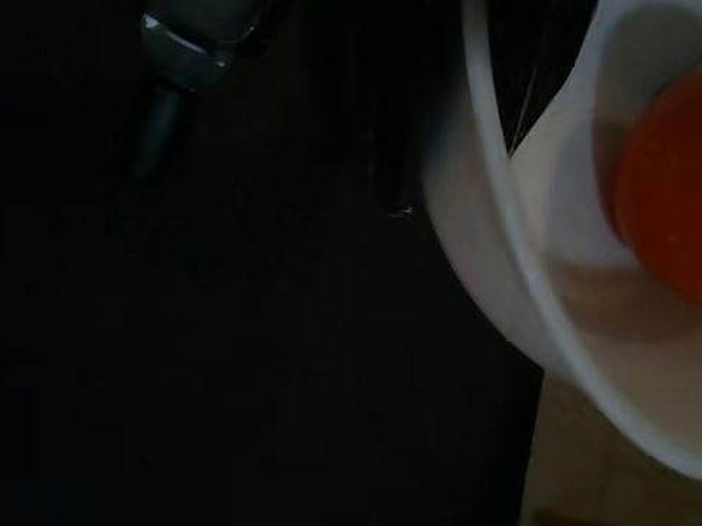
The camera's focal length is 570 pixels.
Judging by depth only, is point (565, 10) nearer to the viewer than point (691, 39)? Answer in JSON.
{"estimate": true}
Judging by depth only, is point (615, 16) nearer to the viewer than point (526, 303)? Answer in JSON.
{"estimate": false}
